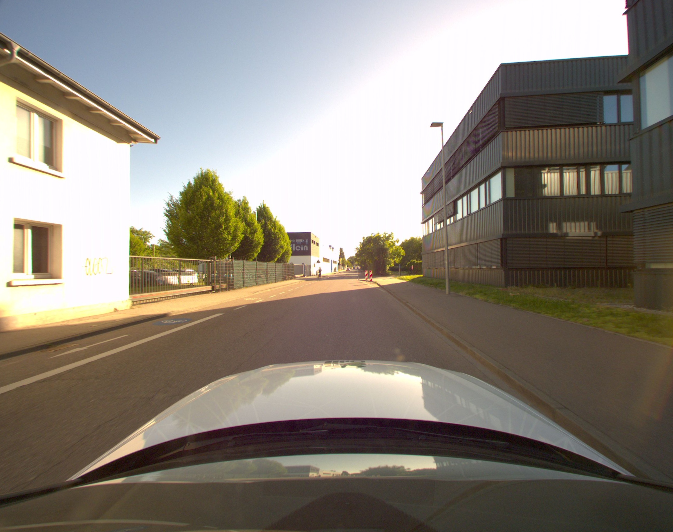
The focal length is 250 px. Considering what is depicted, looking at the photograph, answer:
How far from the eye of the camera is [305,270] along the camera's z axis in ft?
155

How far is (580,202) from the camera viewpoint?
1246cm

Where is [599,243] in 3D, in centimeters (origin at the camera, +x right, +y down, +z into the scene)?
(1260, -104, 1229)

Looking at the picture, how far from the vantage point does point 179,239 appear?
15.2 metres

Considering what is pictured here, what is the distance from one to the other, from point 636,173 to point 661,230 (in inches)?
64.2

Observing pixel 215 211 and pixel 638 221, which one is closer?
pixel 638 221

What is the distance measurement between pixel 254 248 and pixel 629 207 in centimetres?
2084

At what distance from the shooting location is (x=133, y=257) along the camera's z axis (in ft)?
33.4

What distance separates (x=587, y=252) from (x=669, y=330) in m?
9.77

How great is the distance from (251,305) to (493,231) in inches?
513

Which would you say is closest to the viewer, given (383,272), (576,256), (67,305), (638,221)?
(638,221)

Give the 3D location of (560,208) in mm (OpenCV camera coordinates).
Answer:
(10910, -2722, 12516)

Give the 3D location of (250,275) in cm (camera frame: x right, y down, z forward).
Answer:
(-734, 85, 2028)

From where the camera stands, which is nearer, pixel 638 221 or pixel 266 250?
pixel 638 221

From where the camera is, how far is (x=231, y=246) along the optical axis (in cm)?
1648

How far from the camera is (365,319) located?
24.6 feet

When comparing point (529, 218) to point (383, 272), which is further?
point (383, 272)

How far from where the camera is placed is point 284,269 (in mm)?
29860

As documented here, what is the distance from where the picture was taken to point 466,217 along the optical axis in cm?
1722

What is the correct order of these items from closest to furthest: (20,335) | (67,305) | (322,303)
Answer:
1. (20,335)
2. (67,305)
3. (322,303)

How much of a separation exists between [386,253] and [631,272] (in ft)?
129

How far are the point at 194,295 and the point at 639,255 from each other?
18898 mm

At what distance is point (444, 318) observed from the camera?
699 cm
